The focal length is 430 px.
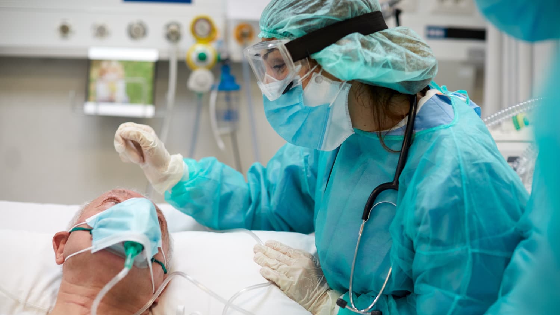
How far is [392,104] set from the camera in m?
1.10

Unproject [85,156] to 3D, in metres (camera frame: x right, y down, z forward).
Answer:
(-1.14, 0.00, 2.52)

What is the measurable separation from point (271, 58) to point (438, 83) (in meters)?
1.85

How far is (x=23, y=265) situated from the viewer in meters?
1.28

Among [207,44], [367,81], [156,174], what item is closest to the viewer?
[367,81]

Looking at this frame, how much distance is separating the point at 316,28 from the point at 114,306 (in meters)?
0.87

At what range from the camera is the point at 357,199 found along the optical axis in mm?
1120

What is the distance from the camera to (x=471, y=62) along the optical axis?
263cm

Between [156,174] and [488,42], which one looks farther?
[488,42]

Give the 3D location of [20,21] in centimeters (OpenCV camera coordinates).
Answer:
(-139, -73, 230)

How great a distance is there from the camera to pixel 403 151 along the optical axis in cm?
103

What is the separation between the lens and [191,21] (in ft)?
7.83

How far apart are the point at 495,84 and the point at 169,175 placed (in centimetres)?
204

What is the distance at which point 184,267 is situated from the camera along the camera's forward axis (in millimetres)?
1302

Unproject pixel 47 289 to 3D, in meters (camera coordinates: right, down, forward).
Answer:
(-0.67, 0.38, 1.23)

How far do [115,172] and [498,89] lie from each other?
232 centimetres

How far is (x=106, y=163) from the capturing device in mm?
2527

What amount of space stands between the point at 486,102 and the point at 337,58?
6.33 ft

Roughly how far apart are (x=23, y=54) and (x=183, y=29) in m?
0.87

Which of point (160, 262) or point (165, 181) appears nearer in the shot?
point (160, 262)

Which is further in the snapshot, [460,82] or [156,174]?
[460,82]

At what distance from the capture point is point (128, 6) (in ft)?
7.73

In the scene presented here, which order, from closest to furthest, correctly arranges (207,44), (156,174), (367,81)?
(367,81), (156,174), (207,44)
